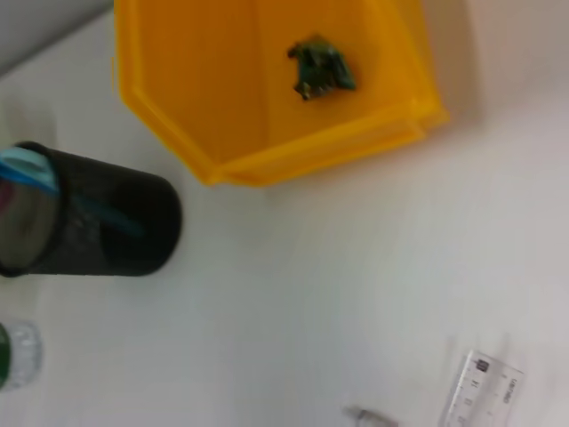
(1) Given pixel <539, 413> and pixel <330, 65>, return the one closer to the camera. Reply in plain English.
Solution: Depth-wise, of pixel <539, 413> and pixel <330, 65>, the nearer is pixel <539, 413>.
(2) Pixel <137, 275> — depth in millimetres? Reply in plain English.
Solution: The depth of pixel <137, 275> is 400 mm.
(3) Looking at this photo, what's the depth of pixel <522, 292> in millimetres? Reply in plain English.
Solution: From the look of it, pixel <522, 292> is 272 mm from the camera.
